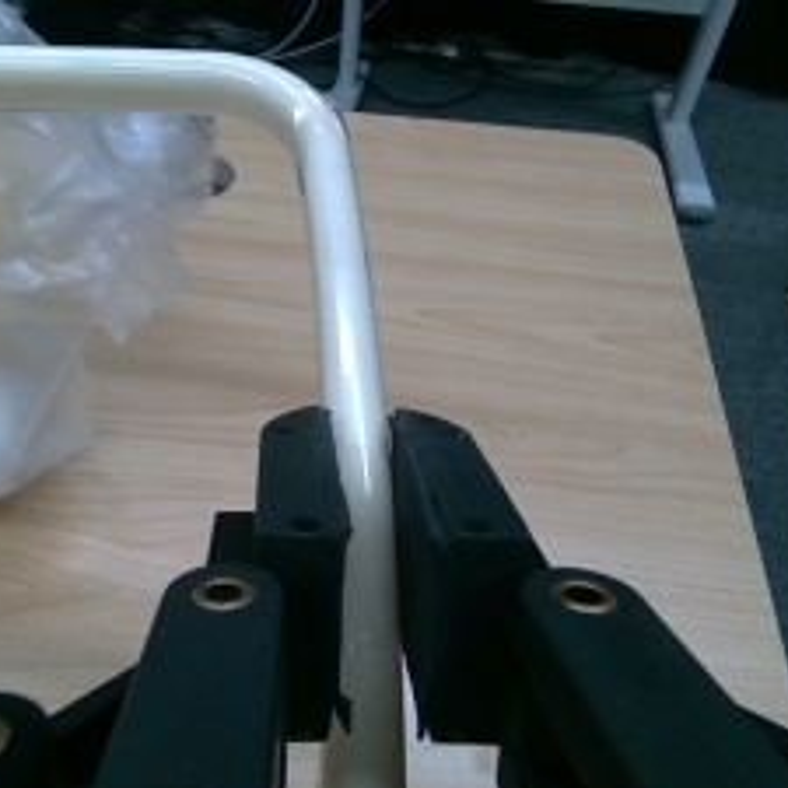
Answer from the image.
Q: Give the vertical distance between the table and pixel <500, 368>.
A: 0mm
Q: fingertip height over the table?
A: 133mm
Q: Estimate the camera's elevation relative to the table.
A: 223mm
